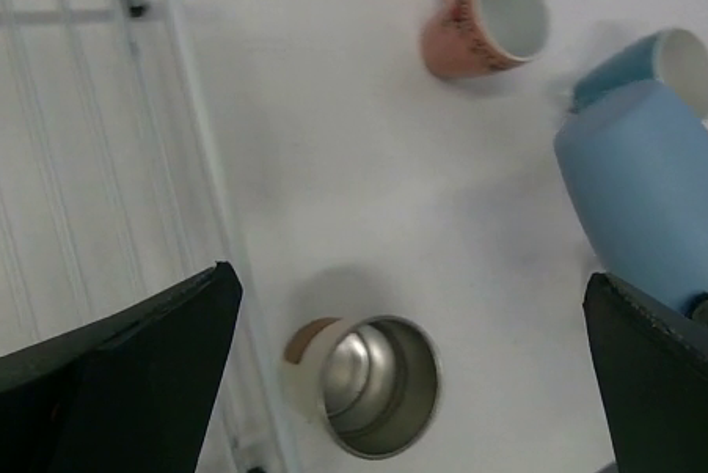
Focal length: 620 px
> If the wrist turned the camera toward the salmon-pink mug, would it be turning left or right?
right
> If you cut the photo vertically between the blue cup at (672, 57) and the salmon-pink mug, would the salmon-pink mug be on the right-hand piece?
no
